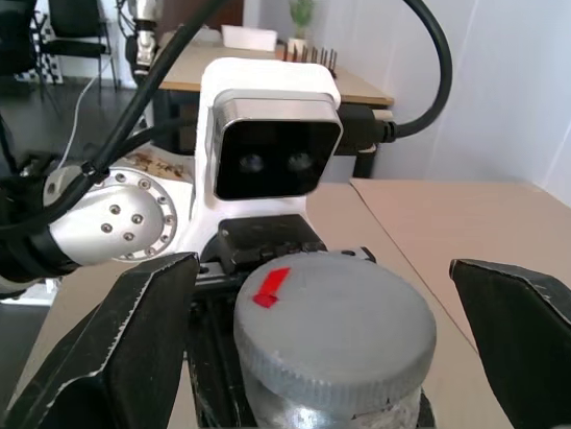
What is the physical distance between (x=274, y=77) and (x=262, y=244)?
0.190 feet

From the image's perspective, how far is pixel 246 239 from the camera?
0.15 meters

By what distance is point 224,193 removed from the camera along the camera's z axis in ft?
0.51

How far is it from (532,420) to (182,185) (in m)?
0.20

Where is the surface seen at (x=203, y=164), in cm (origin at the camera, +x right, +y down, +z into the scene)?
(-3.1, -1.9, 15.9)

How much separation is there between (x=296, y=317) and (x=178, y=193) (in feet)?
0.51

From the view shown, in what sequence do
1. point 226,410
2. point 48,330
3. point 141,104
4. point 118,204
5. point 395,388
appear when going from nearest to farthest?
point 395,388, point 226,410, point 141,104, point 118,204, point 48,330

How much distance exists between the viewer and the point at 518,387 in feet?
0.25

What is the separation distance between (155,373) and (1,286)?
22.7 centimetres

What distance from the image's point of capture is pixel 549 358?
6.7cm

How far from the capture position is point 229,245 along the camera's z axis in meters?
0.15

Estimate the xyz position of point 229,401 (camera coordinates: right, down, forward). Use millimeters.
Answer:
(-15, 50, 108)

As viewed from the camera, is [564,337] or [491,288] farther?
[491,288]

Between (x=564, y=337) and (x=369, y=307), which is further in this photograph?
(x=369, y=307)

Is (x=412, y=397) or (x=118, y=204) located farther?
(x=118, y=204)

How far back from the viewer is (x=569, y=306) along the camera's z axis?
68 mm

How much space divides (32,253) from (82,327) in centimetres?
19.9

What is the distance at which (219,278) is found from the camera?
0.14 metres

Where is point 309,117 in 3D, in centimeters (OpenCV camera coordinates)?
(0.8, -3.1, 13.2)

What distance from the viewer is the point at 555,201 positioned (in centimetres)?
76.8

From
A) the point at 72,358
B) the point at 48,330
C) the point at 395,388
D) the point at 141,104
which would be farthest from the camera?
the point at 48,330

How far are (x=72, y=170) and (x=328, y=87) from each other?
0.535 feet

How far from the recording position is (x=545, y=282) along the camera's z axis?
0.244 ft
